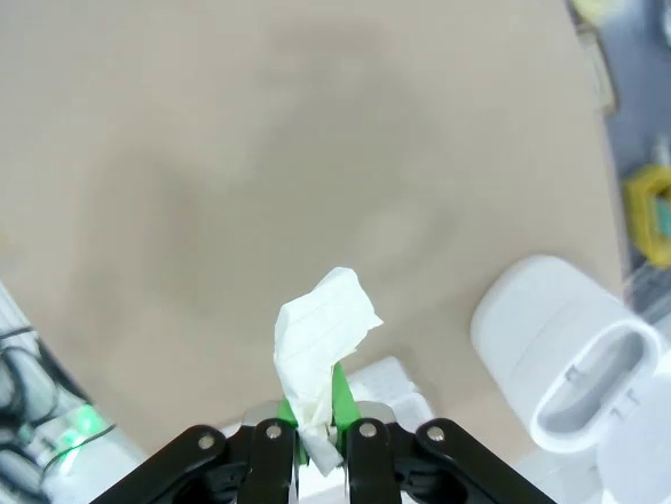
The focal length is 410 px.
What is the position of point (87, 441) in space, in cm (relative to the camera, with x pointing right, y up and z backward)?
(-39.1, -29.7, -52.6)

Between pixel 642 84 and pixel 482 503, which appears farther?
pixel 642 84

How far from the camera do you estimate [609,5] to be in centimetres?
107.5

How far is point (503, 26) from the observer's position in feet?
0.959

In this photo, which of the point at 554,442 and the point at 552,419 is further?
the point at 552,419

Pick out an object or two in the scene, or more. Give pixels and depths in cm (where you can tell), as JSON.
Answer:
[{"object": "round white bin", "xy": [578, 369]}, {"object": "brown table", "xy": [247, 150], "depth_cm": 31.4}]

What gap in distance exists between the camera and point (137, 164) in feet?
1.009

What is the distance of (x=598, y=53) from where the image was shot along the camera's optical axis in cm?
97.5

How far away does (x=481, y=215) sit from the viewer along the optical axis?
1.162 ft

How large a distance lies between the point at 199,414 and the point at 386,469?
0.379 m

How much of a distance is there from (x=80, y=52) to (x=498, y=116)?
352 millimetres

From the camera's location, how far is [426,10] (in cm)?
28.5

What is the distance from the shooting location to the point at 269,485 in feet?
0.256

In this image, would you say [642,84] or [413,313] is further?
[642,84]

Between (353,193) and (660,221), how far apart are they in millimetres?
1583

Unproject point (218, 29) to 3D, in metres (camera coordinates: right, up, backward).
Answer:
(-0.088, 0.170, -0.276)

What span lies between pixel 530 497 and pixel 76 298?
39.8 cm

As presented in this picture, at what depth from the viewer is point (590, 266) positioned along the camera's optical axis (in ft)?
1.276
